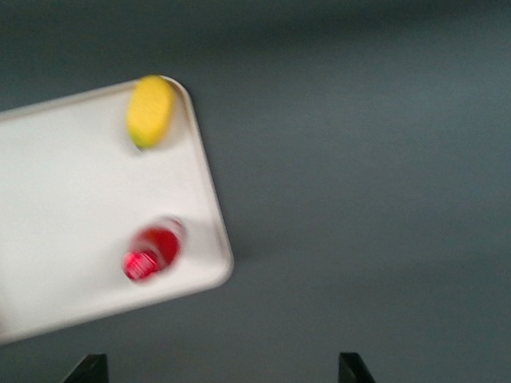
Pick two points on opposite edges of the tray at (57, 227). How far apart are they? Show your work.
True size: about 27.5 cm
Opposite edges: (47, 102), (103, 316)
Size in the image = sqrt((103 - 47)^2 + (316 - 102)^2) = 221 px
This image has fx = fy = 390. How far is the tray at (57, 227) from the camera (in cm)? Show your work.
Distance from the camera = focal length * true size / size in the image = 390 * 27.5 / 221 = 48.5 cm
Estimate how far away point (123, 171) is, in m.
0.487
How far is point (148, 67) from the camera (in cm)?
47.5
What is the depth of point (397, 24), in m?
0.498
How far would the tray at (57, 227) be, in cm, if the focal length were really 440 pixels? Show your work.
Distance from the camera = focal length * true size / size in the image = 440 * 27.5 / 221 = 54.8 cm
